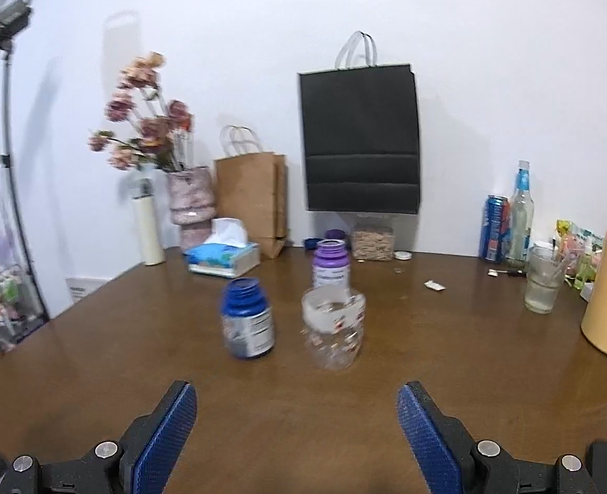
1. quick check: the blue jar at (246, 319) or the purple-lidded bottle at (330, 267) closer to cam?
Should be the blue jar.
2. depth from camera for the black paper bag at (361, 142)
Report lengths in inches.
The camera is 25.1 inches from the black paper bag at (361, 142).
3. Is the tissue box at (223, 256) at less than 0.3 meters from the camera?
no
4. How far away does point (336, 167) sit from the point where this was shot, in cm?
Roughly 67.4 centimeters from the viewpoint.
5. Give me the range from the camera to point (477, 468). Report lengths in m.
The depth is 0.059 meters.
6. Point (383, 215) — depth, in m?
About 0.771 meters.
